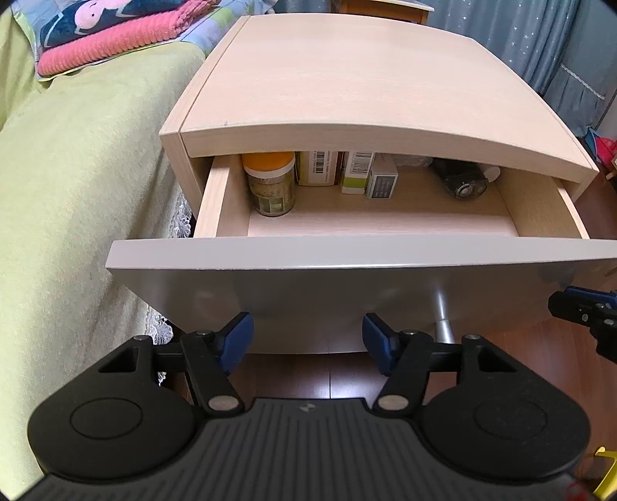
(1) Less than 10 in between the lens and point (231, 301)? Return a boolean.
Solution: True
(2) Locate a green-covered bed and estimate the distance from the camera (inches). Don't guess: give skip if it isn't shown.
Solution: (77, 185), 10 in
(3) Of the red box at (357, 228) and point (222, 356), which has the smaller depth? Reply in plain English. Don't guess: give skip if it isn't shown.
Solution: skip
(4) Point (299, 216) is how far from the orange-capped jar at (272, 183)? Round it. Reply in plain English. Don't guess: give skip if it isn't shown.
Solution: ~2 in
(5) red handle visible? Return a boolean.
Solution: False
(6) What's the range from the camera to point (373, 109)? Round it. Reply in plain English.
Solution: I'd estimate 7 in.
